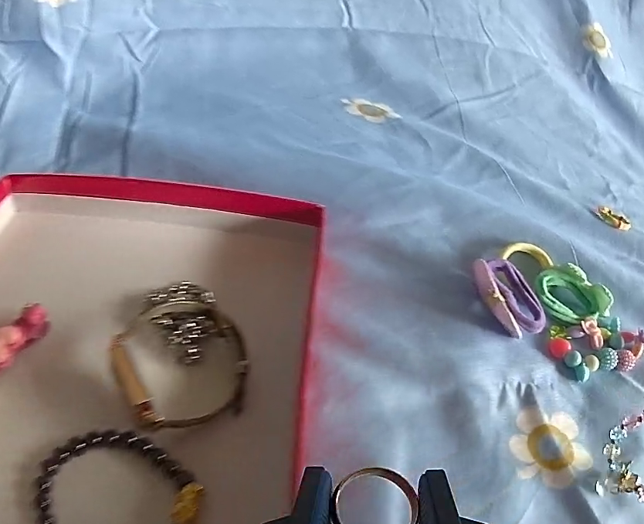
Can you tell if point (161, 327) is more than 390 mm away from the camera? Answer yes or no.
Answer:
No.
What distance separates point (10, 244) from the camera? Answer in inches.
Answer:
9.8 in.
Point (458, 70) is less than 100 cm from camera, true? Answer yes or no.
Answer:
Yes.
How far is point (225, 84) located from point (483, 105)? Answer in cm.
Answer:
24.2 cm.
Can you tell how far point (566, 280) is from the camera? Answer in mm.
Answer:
258 mm.
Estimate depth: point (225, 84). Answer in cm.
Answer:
39.8 cm.
